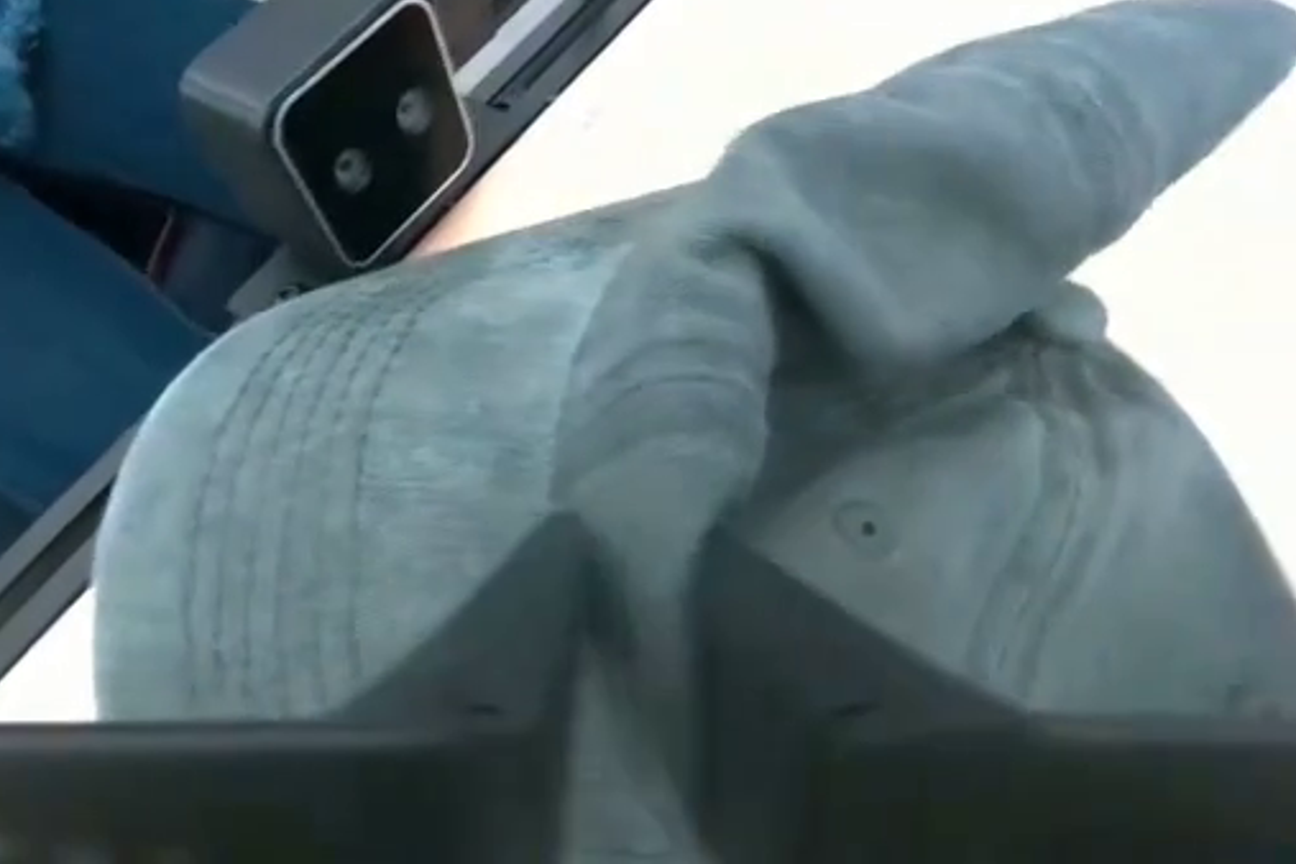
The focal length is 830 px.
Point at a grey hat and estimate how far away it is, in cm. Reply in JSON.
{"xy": [791, 354], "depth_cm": 11.8}
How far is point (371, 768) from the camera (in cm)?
3.5
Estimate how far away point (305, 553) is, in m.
0.115
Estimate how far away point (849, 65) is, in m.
0.207
